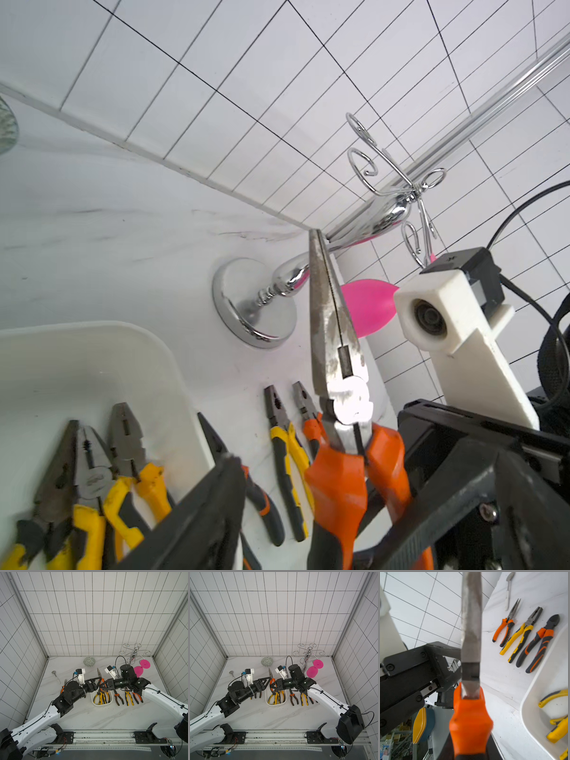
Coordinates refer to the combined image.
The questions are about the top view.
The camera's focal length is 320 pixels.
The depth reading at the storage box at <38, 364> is thirty-two centimetres.
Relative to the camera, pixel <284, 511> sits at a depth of forty centimetres.
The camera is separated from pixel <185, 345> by forty-three centimetres.
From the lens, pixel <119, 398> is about thirty-five centimetres away.
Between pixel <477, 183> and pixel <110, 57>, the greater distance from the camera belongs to pixel <477, 183>.
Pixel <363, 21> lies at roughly forty-seven centimetres from the camera.
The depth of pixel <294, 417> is forty-nine centimetres.
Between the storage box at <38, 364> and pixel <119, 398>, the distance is seven centimetres.
